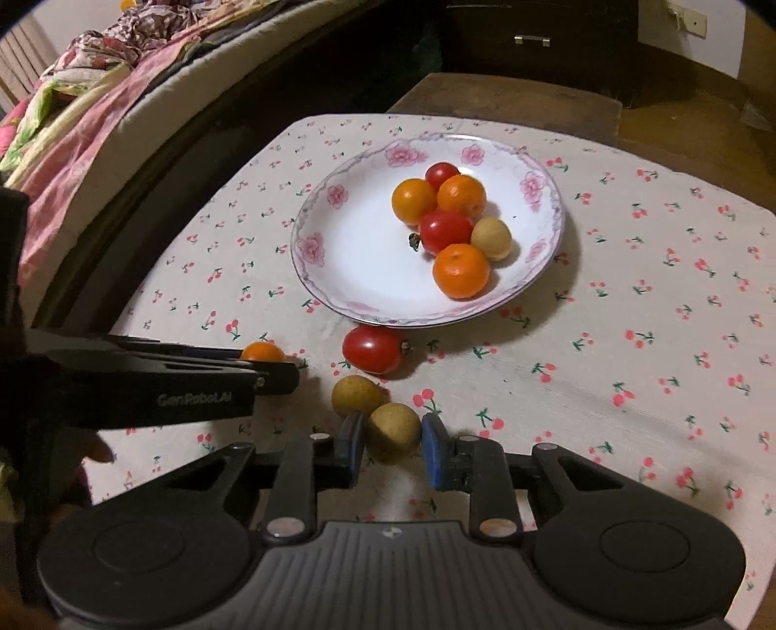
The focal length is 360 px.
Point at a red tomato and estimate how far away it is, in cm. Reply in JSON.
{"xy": [372, 349], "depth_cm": 20.0}
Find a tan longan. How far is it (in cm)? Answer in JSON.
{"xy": [393, 433], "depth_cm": 13.7}
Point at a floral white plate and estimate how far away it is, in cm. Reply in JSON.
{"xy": [340, 272], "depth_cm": 24.5}
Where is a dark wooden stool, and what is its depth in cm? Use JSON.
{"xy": [505, 100], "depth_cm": 35.1}
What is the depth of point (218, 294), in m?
0.28
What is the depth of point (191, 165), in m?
0.36
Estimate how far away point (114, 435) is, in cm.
24.6
